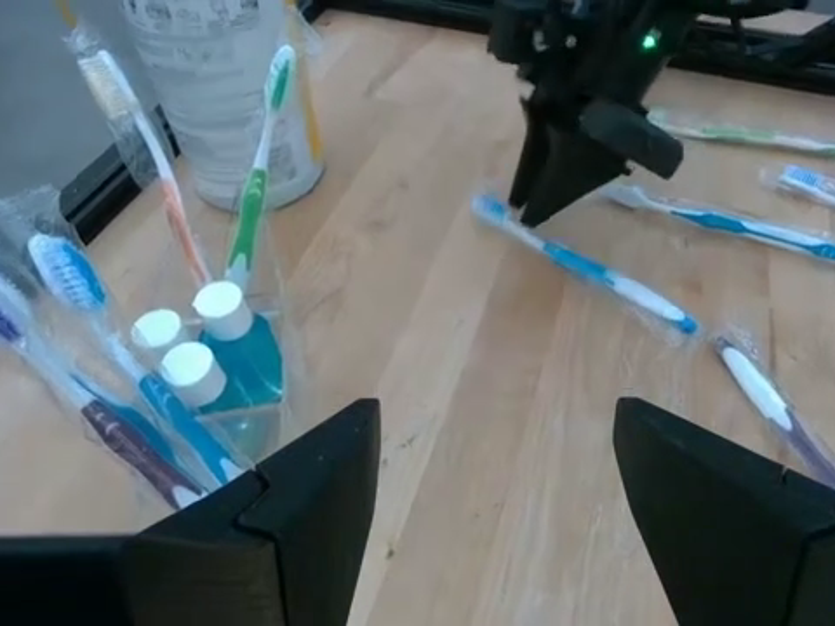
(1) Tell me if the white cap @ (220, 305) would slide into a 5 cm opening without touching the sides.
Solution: Yes
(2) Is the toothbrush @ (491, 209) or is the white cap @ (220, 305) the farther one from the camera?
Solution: The toothbrush
